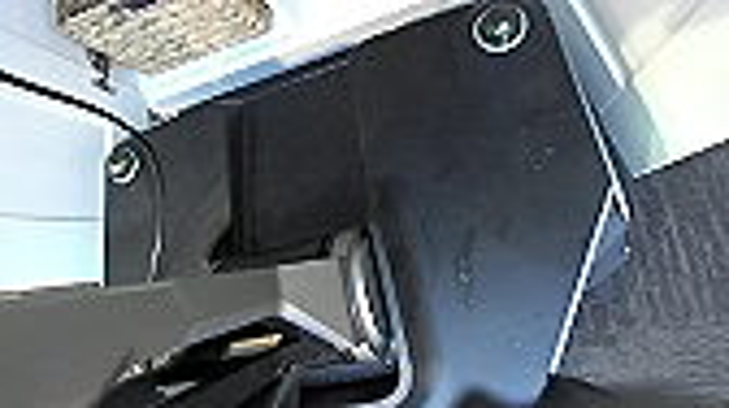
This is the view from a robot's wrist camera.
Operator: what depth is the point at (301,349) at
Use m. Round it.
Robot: 0.27m.
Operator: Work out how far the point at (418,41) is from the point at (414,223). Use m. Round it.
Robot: 0.22m.
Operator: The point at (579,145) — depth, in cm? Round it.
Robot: 37cm.
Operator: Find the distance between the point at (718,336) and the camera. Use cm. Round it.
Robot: 54cm.
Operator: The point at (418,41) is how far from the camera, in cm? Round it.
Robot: 45cm.
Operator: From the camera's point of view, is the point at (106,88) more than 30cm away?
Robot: Yes.
